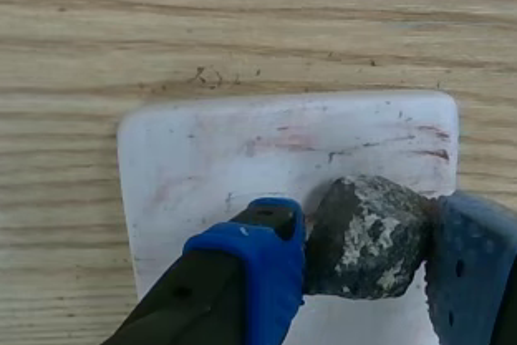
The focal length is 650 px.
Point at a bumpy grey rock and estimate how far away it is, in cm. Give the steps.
Position in the image: (370, 236)
Opposite edges: (310, 235), (430, 239)
Size in pixels = √((430 - 310)² + (239 - 235)²) = 120 px
Real size ≈ 2.3 cm
Distance from the camera = focal length · real size / size in pixels = 650 · 2.3 / 120 = 12.5 cm
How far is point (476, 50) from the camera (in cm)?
12.4
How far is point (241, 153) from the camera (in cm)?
11.5
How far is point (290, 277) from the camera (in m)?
0.127
